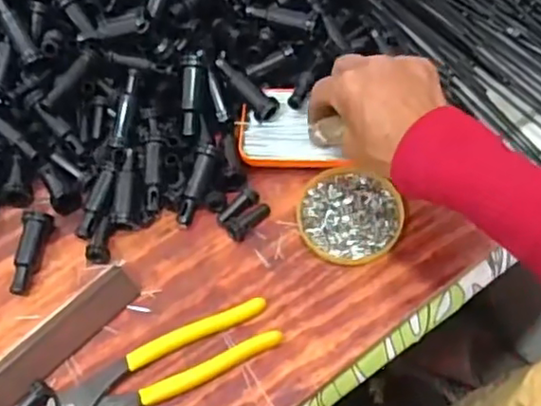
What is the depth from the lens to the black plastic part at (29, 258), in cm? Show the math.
Opposite edges: (40, 211), (23, 294)
Real size across the line of sight ≈ 6.7 cm
Size in pixels = √((40 - 23)² + (294 - 211)²) = 85 px
Focal length ≈ 630 px
Distance = focal length × real size / size in pixels = 630 × 6.7 / 85 = 49.7 cm
